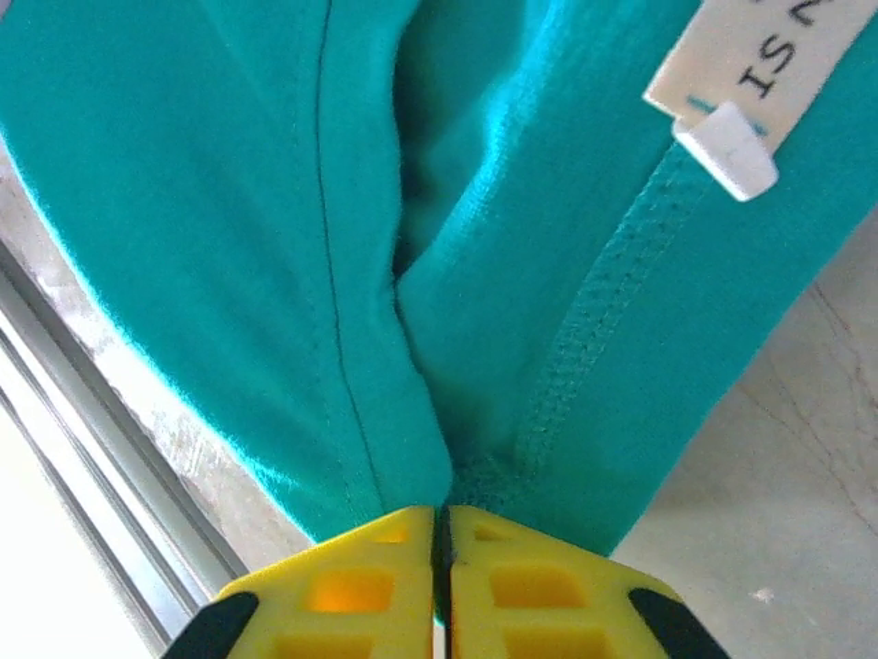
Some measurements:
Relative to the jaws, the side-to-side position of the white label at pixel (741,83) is 3.8 cm to the right.
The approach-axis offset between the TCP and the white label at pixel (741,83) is 0.7 cm.
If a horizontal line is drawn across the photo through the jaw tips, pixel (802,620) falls below it.
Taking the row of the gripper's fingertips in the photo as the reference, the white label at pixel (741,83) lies above it.
